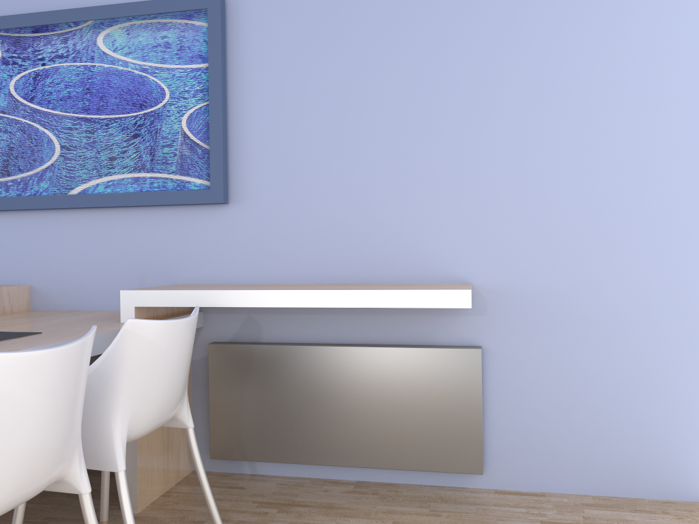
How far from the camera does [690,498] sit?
2.32 metres

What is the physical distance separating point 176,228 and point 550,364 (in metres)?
1.71

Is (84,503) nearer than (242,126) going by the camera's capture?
Yes

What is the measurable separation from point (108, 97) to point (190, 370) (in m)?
1.28

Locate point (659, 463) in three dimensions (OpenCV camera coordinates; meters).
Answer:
(1.20, 0.78, 2.34)

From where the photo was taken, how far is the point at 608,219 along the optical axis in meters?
2.36

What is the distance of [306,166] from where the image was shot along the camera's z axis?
2604 mm

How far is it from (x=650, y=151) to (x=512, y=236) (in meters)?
0.60

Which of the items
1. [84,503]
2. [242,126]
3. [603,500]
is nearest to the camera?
[84,503]

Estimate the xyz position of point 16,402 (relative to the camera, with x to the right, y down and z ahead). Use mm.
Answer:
(-675, 286, 1228)

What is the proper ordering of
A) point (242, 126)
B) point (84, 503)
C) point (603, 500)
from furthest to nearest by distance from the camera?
point (242, 126) > point (603, 500) > point (84, 503)

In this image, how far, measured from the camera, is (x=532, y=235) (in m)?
2.42

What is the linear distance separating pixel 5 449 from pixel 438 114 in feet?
6.31

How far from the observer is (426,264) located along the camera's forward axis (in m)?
2.51

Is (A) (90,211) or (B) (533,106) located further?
(A) (90,211)

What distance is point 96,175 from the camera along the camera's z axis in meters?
2.73

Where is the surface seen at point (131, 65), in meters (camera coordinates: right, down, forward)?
(-0.97, -0.87, 2.69)

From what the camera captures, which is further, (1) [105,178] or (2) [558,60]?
(1) [105,178]

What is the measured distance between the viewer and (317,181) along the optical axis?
2.59m

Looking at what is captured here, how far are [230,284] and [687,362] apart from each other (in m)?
1.85

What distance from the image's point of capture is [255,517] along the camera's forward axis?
2.23 m

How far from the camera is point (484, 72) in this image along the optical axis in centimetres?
245

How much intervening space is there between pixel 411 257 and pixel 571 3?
1179 mm
